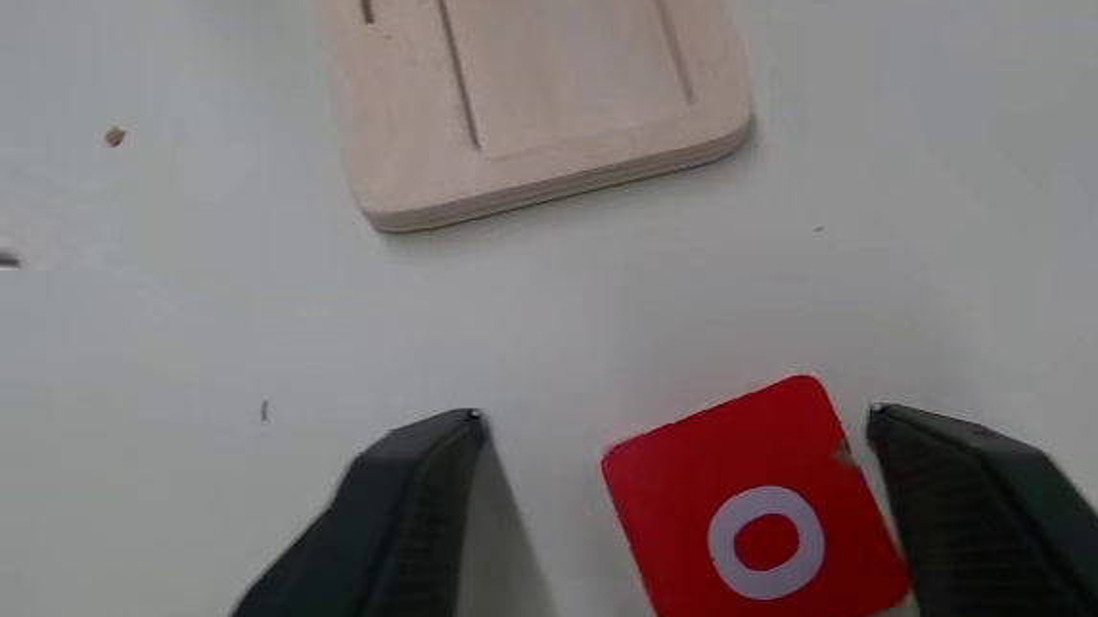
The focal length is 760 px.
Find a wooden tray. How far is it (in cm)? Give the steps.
Position in the image: (533, 50)
Endpoints: (331, 71), (720, 4)
Size in pixels = sqrt((720 - 331)**2 + (71 - 4)**2) = 395 px
Real size ~ 6.5 cm
Depth = focal length * real size / size in pixels = 760 * 6.5 / 395 = 12.5 cm
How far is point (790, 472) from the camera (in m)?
0.101
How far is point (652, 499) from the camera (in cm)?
9.9
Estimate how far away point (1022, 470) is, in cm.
7.4
